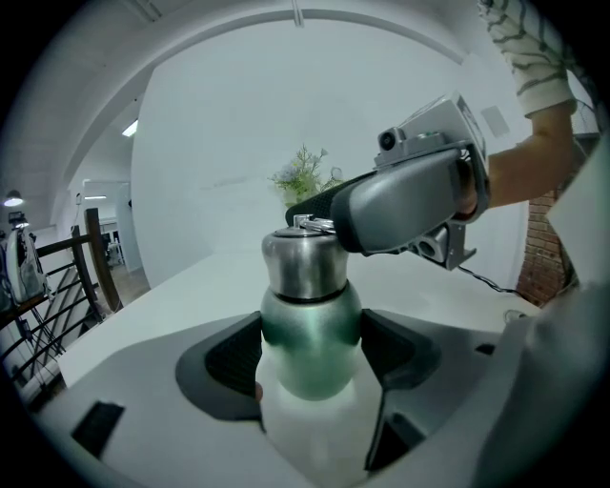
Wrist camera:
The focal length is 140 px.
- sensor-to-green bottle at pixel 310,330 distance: 8.0 cm.
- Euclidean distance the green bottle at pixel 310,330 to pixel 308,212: 9.2 cm.
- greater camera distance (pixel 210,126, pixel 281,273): Pixel 210,126.
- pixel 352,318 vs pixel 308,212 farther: Pixel 308,212.
